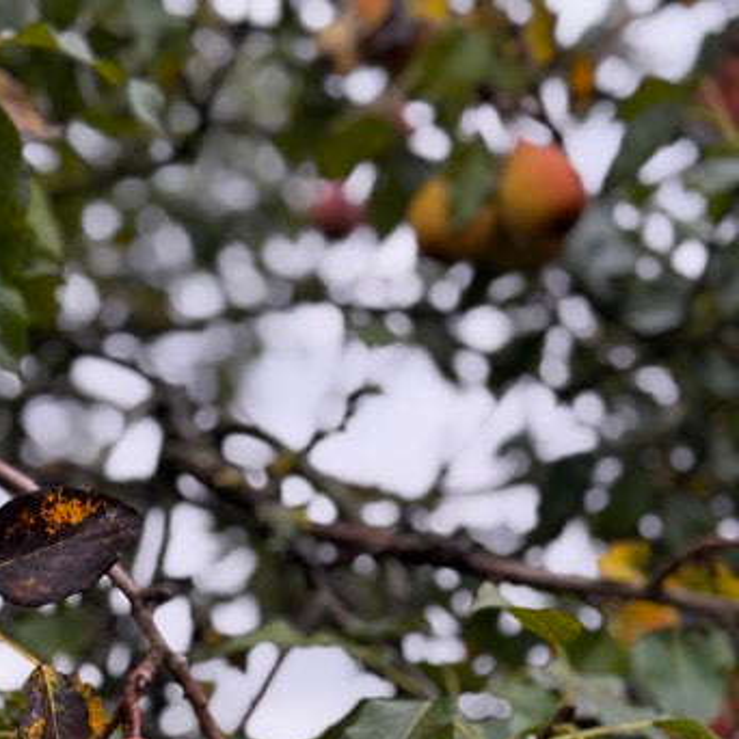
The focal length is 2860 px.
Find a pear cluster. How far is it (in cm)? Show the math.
Position in the image: (506, 212)
Edge pixels: (418, 240), (584, 189)
Span in pixels = sqrt((584 - 418)**2 + (240 - 189)**2) = 174 px
True span ~ 11.4 cm
Depth = focal length * true span / span in pixels = 2860 * 11.4 / 174 = 187.4 cm
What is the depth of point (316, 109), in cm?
217.0
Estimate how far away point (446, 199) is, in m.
1.864
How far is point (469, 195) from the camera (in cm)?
183.1
